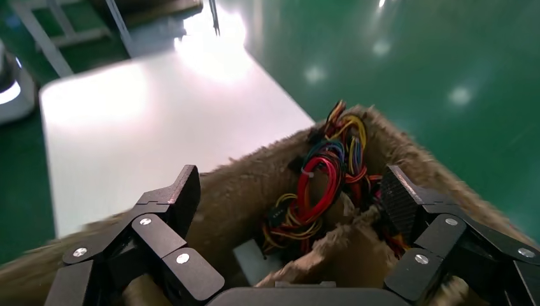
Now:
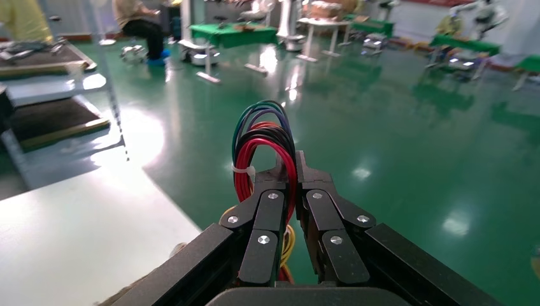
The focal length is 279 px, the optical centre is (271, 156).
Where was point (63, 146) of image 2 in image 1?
[161, 24]
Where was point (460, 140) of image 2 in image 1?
out of view
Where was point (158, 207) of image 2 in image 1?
[263, 87]
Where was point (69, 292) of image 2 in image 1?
[182, 158]
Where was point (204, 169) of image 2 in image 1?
[295, 64]
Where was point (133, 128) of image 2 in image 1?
[222, 16]
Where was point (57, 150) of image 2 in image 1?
[156, 30]
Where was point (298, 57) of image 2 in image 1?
out of view
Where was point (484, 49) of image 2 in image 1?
out of view
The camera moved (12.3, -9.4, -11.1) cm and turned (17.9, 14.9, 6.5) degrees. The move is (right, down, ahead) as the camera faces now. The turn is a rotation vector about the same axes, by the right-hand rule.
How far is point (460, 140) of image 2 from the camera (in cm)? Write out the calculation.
Match in image 1: out of view, so can't triangulate
Depth ≈ 275.1 cm
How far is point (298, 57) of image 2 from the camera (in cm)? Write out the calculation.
Match in image 1: out of view, so can't triangulate
Depth ≈ 503.5 cm
